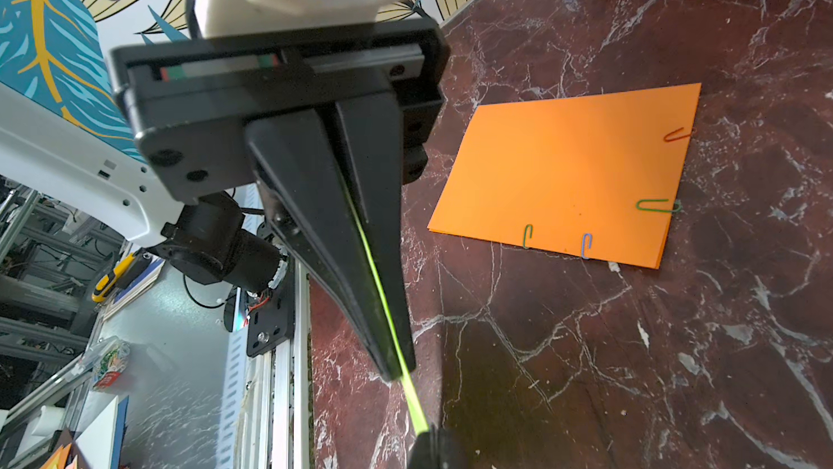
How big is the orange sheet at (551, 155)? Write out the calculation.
Real size ~ 20.8 cm
Opposite edges: (463, 140), (679, 177)
Apparent size = sqrt((679 - 463)**2 + (177 - 140)**2) = 219 px
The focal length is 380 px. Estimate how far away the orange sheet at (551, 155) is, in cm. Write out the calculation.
Depth = focal length * real size / apparent size = 380 * 20.8 / 219 = 36.1 cm
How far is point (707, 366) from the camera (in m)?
0.223
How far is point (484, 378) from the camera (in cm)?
29.4
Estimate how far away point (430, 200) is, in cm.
41.0
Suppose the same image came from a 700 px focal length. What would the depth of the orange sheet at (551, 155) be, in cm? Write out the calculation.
Depth = focal length * real size / apparent size = 700 * 20.8 / 219 = 66.5 cm
